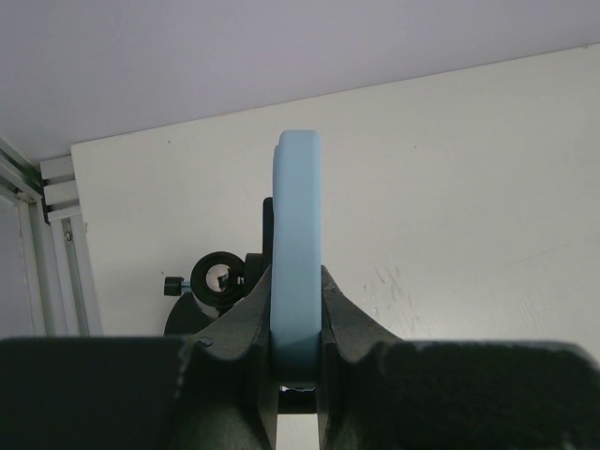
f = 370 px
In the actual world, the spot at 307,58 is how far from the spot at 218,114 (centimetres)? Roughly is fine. 12 centimetres
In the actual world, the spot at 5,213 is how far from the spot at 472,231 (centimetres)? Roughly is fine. 49 centimetres
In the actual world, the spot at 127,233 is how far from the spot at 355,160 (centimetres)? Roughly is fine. 26 centimetres
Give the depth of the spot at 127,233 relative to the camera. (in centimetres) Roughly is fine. 36 centimetres
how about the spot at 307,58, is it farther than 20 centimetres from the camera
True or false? true
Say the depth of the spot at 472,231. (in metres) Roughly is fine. 0.41 metres
